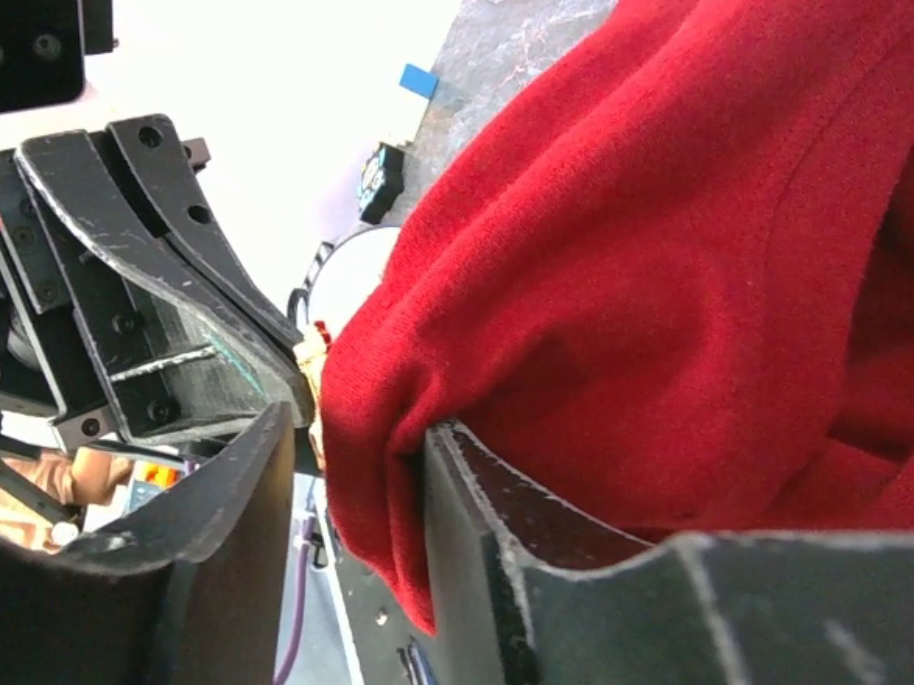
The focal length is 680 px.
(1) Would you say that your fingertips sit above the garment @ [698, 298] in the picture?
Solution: No
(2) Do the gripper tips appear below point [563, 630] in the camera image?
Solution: No
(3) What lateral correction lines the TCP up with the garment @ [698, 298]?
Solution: Right: 59 mm
